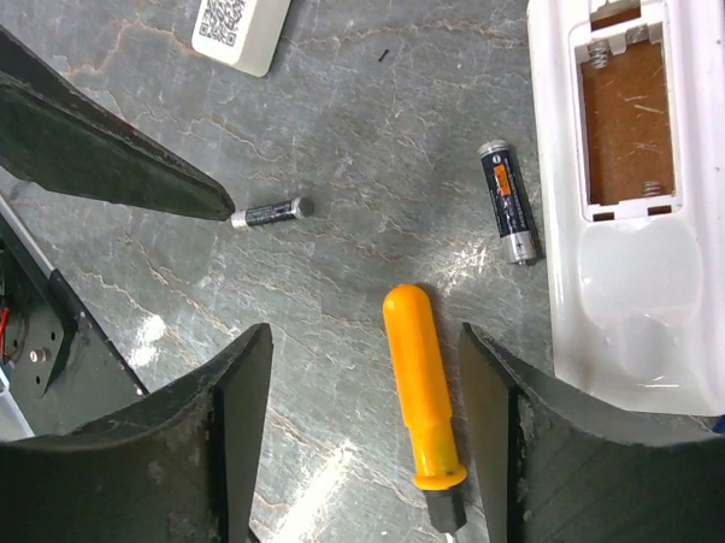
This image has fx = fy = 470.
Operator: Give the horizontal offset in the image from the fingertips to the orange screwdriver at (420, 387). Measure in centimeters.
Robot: 2.0 cm right.
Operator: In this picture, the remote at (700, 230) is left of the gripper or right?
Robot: Right.
